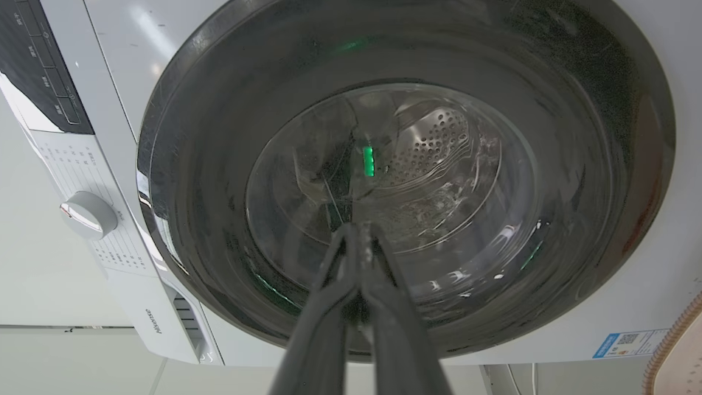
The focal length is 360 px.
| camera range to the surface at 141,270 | 45.2 cm |
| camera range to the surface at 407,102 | 33.0 cm |
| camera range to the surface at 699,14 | 29.2 cm |
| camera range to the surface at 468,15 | 24.2 cm |
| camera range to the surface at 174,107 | 27.5 cm |
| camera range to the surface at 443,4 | 23.7 cm |
